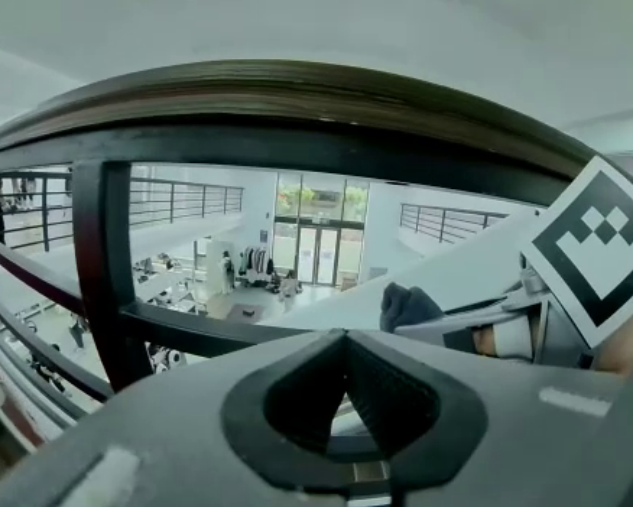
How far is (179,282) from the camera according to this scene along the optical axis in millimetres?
4569

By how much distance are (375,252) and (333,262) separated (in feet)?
5.12

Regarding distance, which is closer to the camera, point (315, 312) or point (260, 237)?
point (315, 312)

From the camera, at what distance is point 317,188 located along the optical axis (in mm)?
7362

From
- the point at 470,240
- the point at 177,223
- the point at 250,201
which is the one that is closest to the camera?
the point at 470,240

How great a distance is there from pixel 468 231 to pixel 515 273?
2.24 meters

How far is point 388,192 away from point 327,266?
135.28 inches

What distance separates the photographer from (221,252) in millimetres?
7178

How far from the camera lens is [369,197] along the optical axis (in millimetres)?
7262

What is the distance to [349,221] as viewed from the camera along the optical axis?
7.63 m

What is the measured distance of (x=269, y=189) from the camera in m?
7.20

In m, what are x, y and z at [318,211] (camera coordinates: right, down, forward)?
(0.065, -1.464, 7.569)

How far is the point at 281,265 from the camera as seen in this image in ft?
26.32

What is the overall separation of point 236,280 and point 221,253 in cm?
118.8

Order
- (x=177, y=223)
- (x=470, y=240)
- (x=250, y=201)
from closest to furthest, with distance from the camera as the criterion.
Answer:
(x=470, y=240), (x=177, y=223), (x=250, y=201)

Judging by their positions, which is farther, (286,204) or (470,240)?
(286,204)

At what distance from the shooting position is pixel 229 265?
24.902 ft

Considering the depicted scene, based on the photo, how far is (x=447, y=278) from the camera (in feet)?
5.57

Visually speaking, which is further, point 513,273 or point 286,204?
point 286,204

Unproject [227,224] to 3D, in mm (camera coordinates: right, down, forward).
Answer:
(-2541, -781, 6066)

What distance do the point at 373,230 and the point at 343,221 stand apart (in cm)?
112.2

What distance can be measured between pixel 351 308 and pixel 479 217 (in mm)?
3182

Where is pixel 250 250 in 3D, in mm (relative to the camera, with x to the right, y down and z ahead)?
(-2223, -74, 7369)
